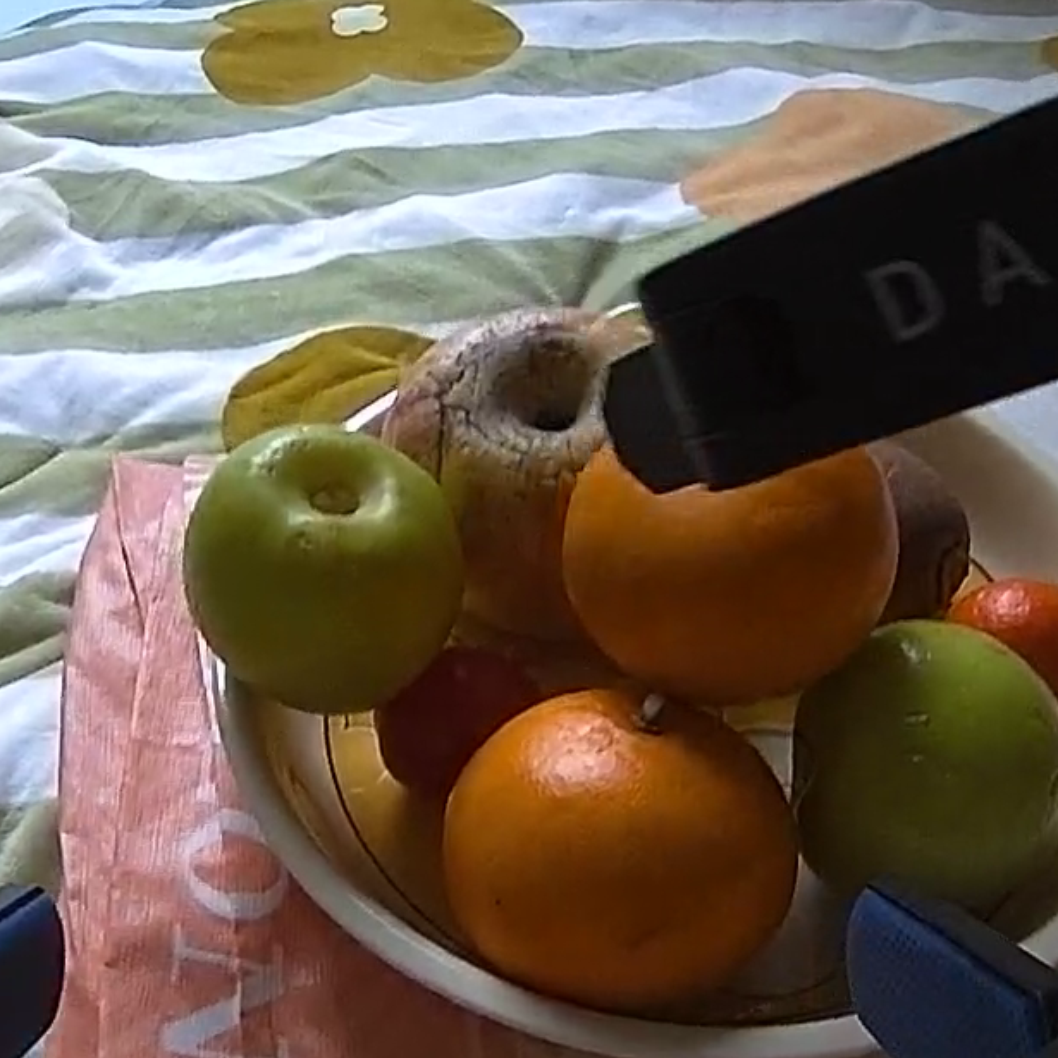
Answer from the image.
The bowl at [293, 804] and the tangerine at [618, 842] are 7 cm apart.
Measured from the camera, the tangerine at [618, 842] is 20 cm away.
The real-world width of the tangerine at [618, 842] is close to 6 cm.
